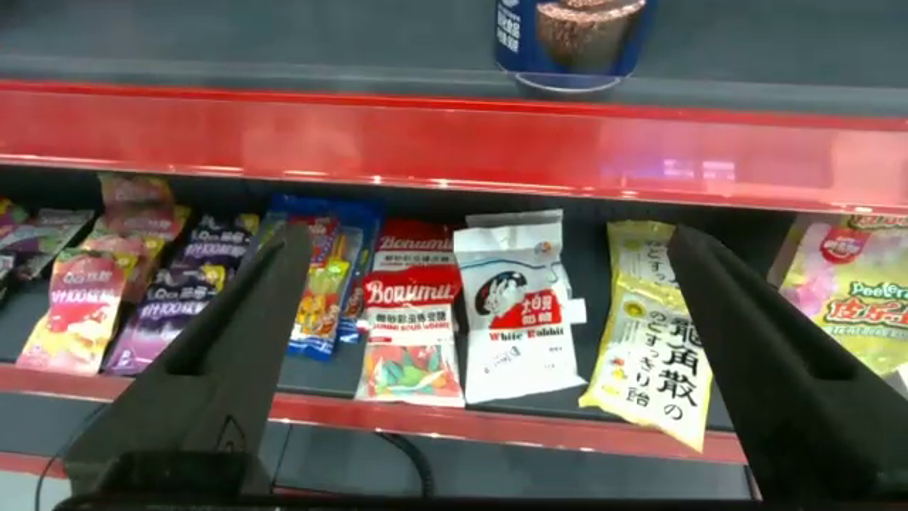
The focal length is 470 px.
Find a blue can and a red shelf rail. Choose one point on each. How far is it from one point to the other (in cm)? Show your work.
Blue can: pixel (569, 41), depth ~ 18.3 cm
Red shelf rail: pixel (667, 155), depth ~ 20.2 cm
Offset in the image plane ~ 6.2 cm
Depth offset = 20.2 - 18.3 = 1.9 cm
Distance = sqrt(offset in the image plane**2 + depth offset**2) = sqrt(6.2**2 + 1.9**2) = 6.5 cm
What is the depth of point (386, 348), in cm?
55.9
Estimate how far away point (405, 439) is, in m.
0.901
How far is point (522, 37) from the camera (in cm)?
18.9
